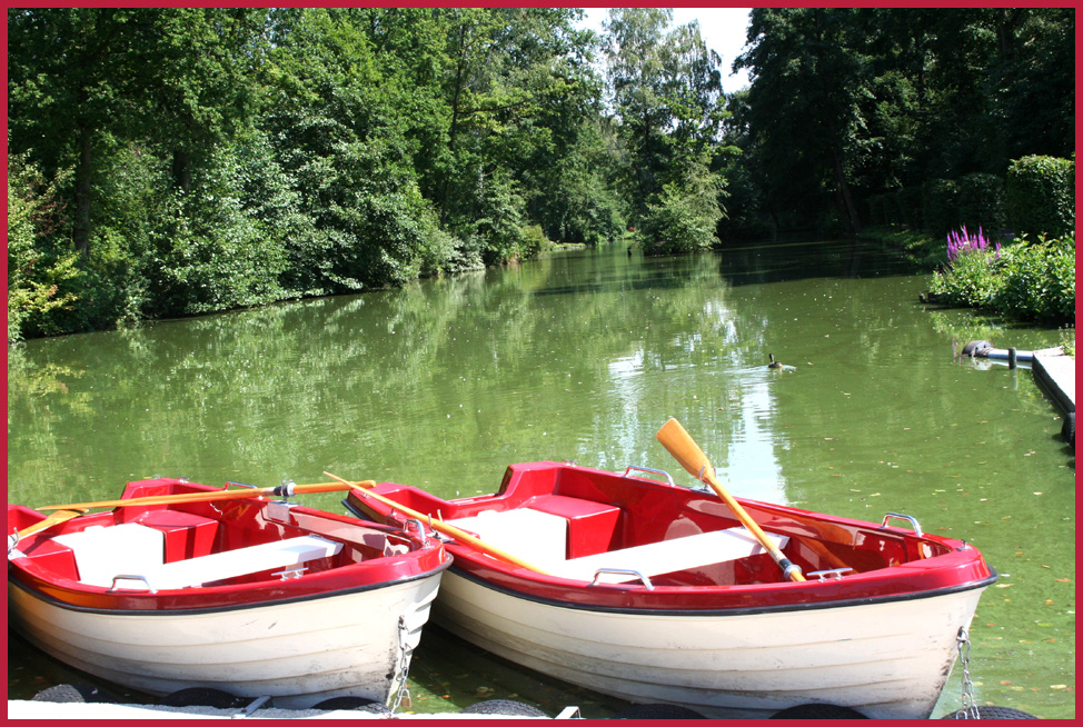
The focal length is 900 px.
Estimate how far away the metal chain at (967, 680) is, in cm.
374.4
